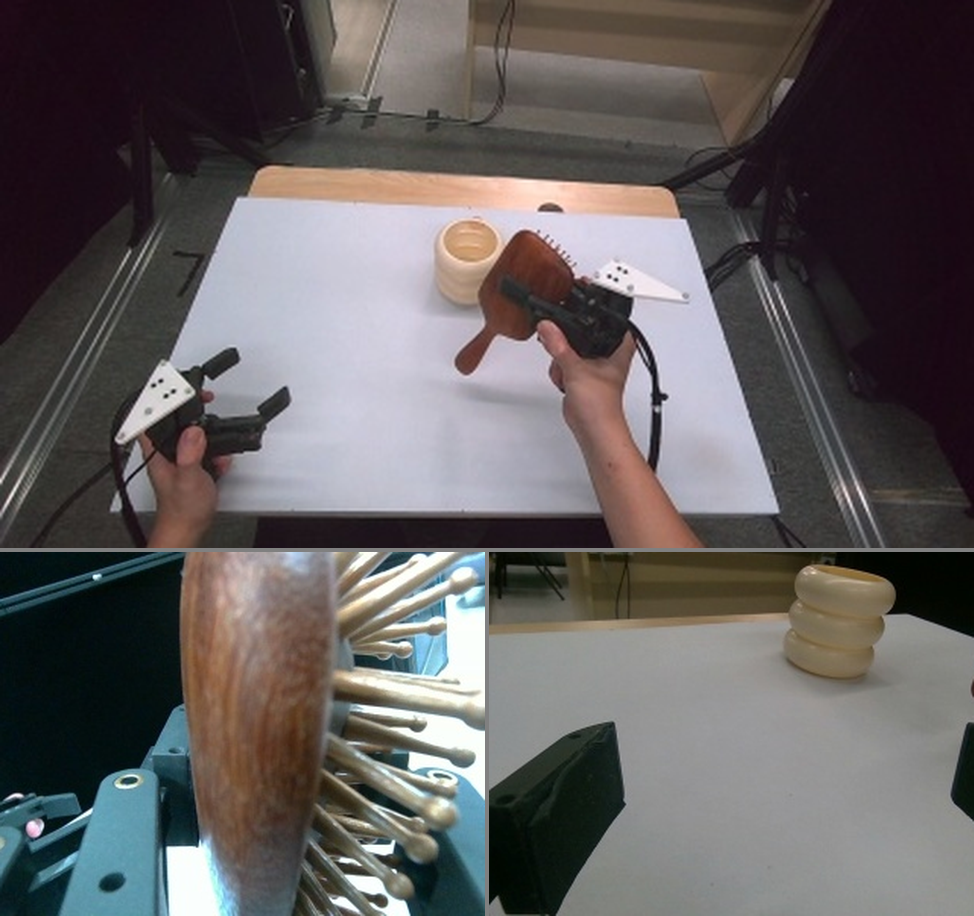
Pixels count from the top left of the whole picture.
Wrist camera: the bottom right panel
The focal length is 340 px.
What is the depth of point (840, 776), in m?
0.23
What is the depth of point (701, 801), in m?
0.19
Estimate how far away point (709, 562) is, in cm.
154.9
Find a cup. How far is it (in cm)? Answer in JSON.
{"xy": [840, 621], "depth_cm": 33.4}
